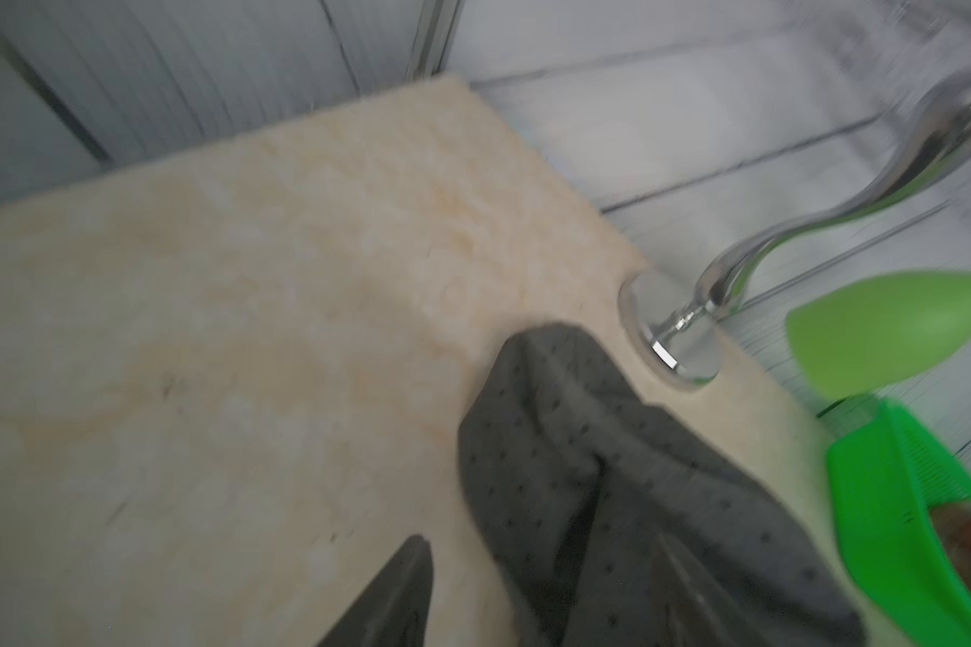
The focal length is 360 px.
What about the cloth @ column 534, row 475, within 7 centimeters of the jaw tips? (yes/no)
no
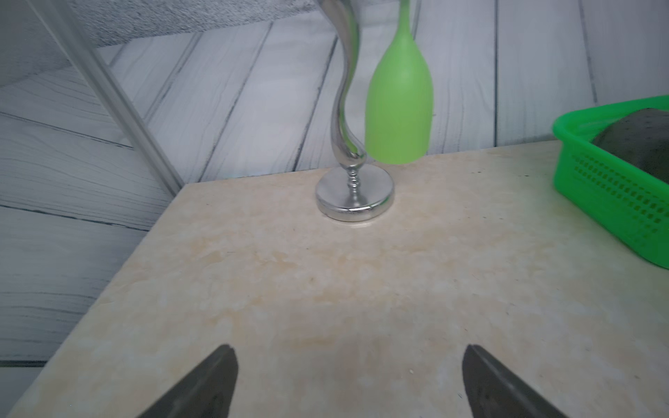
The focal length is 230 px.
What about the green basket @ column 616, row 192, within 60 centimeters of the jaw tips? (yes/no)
yes
